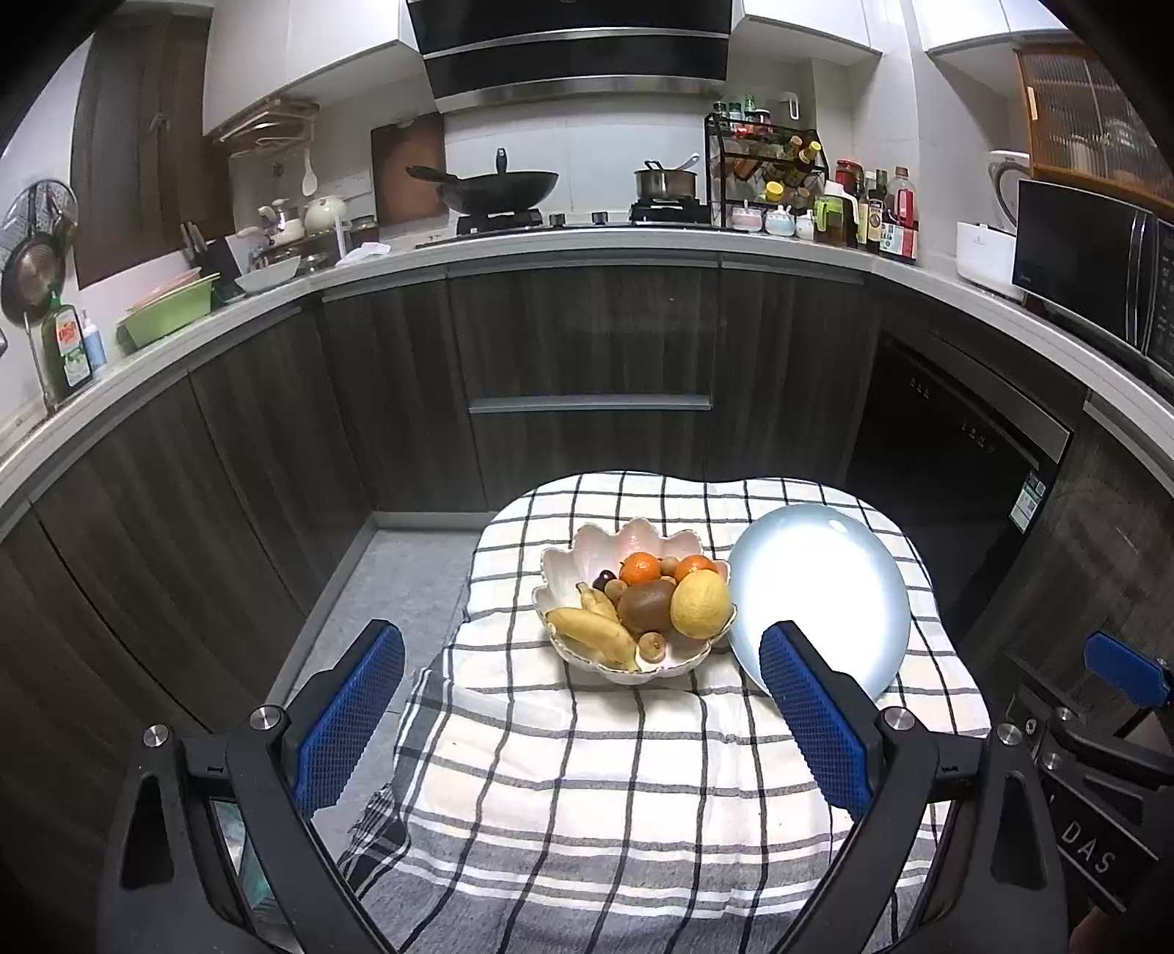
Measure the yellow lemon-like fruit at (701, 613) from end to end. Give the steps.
Actual size ≈ 6.2 cm
Edge pixels: (701, 569), (701, 639)
Size in pixels = 639 − 569 = 70 px
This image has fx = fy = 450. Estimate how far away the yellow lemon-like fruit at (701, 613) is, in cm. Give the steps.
Depth = focal length × actual size / size in pixels = 450 × 6.2 / 70 = 39.9 cm
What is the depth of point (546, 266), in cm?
86.3
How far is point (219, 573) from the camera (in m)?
0.654
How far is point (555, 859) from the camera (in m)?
0.261
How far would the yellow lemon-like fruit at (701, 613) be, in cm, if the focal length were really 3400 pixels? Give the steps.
Depth = focal length × actual size / size in pixels = 3400 × 6.2 / 70 = 301.1 cm
